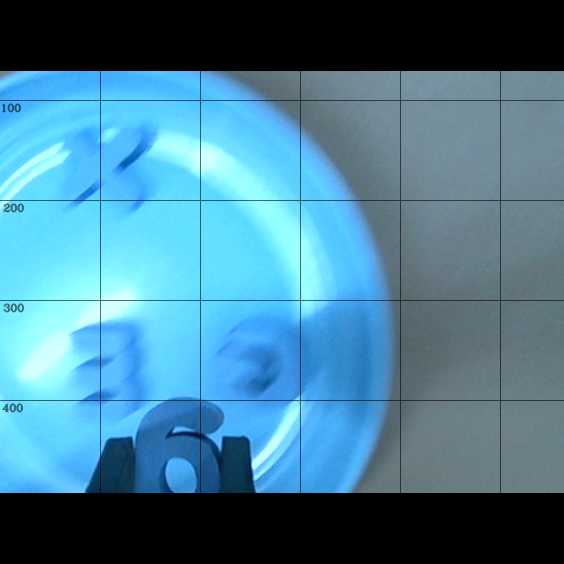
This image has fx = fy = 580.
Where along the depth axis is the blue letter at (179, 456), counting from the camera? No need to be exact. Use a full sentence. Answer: The distance between the camera and the blue letter at (179, 456) comes out to 14 centimetres.
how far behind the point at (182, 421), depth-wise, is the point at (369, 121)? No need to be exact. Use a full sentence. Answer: The point at (369, 121) is farther from the camera than the point at (182, 421) by 7 centimetres.
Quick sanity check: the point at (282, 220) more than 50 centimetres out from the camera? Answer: No.
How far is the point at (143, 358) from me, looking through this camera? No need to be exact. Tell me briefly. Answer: The depth of the point at (143, 358) is 22 centimetres.
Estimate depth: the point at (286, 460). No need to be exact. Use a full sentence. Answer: From the viewpoint of this photo, the point at (286, 460) is 22 centimetres away.
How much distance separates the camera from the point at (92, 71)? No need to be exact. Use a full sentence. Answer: In this image, the depth of the point at (92, 71) is roughly 19 centimetres.
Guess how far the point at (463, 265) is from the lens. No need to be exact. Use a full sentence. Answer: The camera sees the point at (463, 265) at a depth of 21 centimetres.
